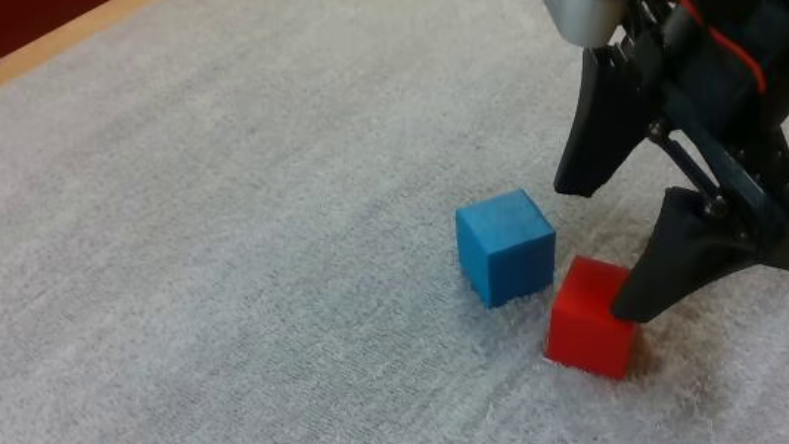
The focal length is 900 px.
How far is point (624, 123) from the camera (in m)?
0.38
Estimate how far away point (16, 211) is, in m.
0.53
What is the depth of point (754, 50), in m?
0.30
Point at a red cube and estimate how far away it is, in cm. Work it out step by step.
Position in the image: (593, 319)
Edges: (581, 369), (610, 265)
Span in pixels = sqrt((610 - 581)^2 + (369 - 265)^2) = 108 px
True span: about 5.1 cm
Distance from the camera = focal length * true span / span in pixels = 900 * 5.1 / 108 = 42.5 cm
